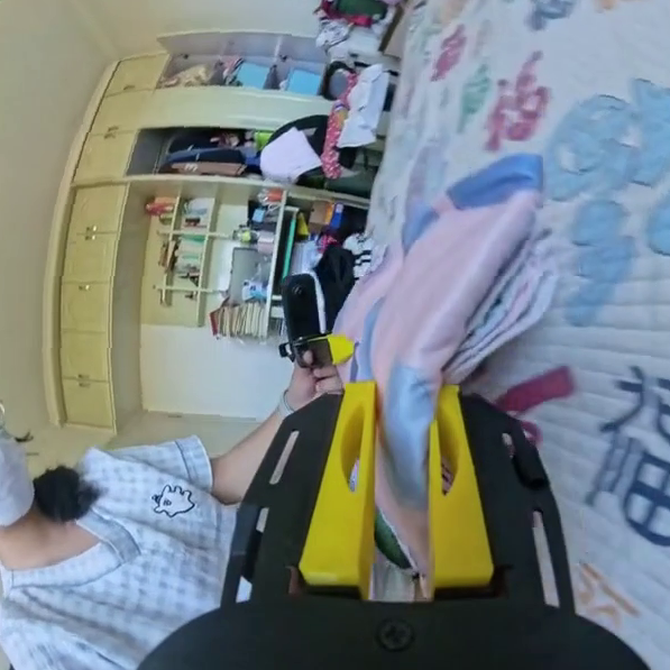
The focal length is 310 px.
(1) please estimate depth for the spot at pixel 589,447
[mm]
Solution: 118 mm
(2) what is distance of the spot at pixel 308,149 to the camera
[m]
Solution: 1.583 m
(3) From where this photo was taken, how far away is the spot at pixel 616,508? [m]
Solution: 0.090 m
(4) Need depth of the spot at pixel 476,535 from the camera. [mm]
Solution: 54 mm
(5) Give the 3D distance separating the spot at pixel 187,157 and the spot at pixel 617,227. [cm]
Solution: 267.8 cm
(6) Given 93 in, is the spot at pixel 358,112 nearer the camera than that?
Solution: Yes
